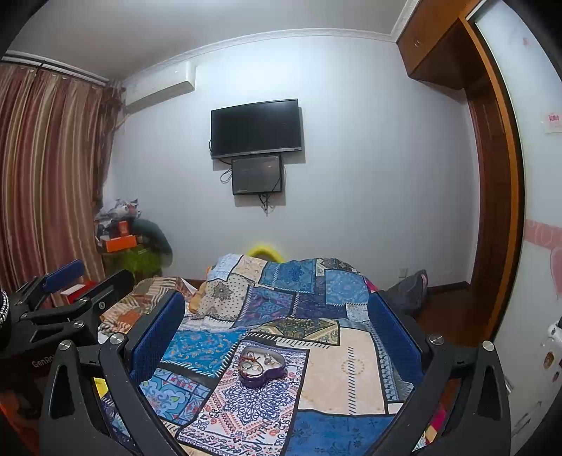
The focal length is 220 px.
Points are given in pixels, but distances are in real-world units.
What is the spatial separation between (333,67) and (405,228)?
1519 millimetres

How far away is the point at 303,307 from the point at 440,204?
1599mm

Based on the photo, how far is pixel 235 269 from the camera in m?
1.01

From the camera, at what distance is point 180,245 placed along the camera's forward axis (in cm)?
190.6

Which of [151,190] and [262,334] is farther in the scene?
[151,190]

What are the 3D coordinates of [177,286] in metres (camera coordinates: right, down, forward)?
(-0.596, 0.338, 1.231)

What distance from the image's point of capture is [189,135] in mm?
1718

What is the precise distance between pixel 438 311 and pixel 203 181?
7.693 feet

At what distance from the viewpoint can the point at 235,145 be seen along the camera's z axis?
1.60m

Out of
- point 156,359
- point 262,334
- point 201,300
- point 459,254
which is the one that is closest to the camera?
point 156,359

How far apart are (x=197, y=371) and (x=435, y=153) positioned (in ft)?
6.98

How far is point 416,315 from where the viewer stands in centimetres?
135.5

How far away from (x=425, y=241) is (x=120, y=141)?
325.8 centimetres

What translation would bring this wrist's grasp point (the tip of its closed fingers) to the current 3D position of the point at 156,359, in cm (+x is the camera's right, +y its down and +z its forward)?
(-6.2, 3.0, -4.3)

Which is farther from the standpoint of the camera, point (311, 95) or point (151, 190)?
point (151, 190)

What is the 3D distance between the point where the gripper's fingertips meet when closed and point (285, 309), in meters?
0.68

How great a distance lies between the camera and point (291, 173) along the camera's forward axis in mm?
1649

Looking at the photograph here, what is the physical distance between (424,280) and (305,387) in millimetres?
1543

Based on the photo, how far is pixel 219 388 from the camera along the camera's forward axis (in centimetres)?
34.9

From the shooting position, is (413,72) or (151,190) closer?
(413,72)

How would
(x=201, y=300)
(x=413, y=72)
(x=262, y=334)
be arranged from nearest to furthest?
(x=262, y=334)
(x=201, y=300)
(x=413, y=72)

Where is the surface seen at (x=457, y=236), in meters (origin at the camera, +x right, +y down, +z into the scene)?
(1.734, 0.039, 1.498)

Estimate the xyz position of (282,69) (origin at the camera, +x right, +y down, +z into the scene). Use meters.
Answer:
(0.078, -1.410, 1.493)

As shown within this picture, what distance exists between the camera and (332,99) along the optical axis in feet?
4.88

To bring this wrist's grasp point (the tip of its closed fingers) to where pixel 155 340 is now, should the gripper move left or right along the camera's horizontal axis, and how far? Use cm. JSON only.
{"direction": "left", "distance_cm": 6.1}

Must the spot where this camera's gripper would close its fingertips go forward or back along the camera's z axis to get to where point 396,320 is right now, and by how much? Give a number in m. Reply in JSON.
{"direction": "back", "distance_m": 0.031}

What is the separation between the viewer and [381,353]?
1.372 ft
